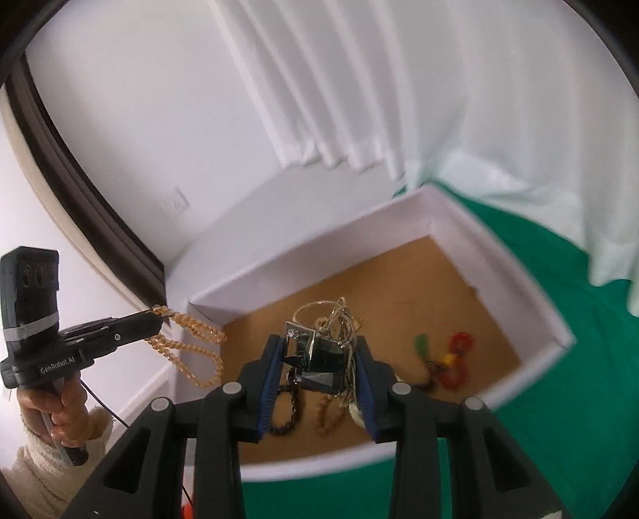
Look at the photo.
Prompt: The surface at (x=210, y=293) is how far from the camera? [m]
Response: Approximately 0.408 metres.

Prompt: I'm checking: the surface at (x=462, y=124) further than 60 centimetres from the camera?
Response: No.

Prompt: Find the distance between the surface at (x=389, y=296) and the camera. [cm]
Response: About 36.6 centimetres from the camera.

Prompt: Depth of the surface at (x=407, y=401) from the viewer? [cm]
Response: Roughly 7.5 centimetres from the viewpoint.

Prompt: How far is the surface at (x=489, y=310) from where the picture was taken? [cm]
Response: It's 27.7 centimetres away.

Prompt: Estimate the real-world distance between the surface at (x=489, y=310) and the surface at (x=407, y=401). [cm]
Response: The distance is about 29.1 centimetres.

